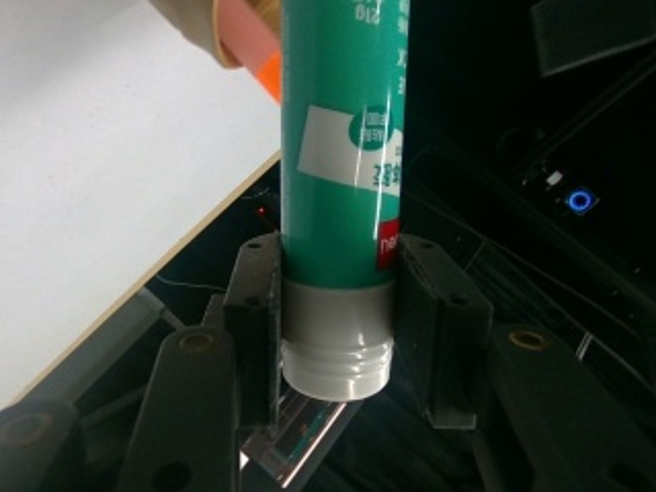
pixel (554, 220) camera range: 2.14m
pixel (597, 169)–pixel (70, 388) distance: 2.36m
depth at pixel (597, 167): 2.06m
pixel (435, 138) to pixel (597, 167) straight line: 0.73m
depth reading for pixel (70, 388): 1.56m
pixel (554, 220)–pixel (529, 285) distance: 0.34m
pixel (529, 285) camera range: 2.24m
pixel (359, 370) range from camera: 0.09m
